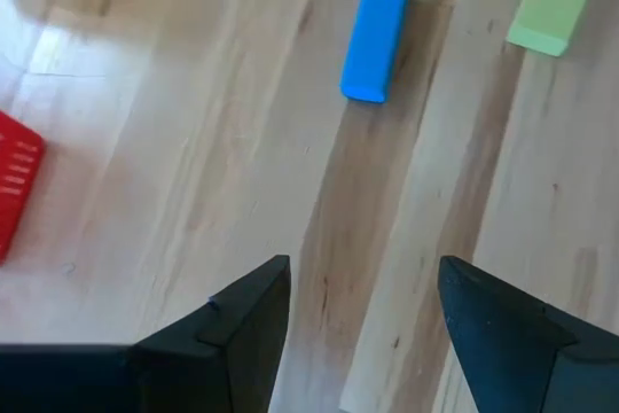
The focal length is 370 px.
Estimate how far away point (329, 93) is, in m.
0.22
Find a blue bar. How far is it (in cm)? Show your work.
Position in the image: (376, 32)
Opposite edges: (350, 43), (396, 52)
Apparent size = √((396 - 350)² + (52 - 43)²) = 47 px
Actual size ≈ 2.6 cm
Depth = focal length × actual size / apparent size = 370 × 2.6 / 47 = 20.5 cm
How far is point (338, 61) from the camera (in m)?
0.22
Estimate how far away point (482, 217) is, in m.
0.20
